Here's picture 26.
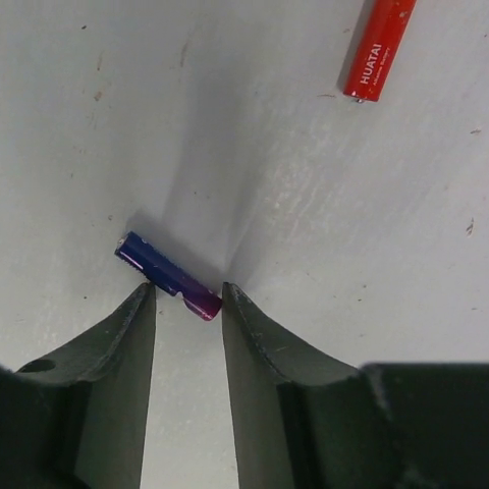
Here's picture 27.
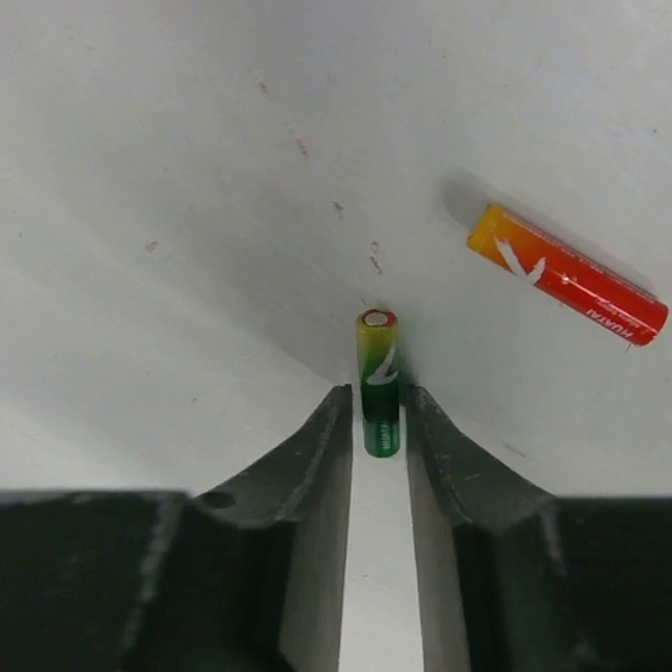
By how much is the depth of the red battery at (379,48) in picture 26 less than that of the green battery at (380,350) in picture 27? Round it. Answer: 3 cm.
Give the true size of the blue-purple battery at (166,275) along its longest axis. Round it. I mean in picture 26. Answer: 4 cm.
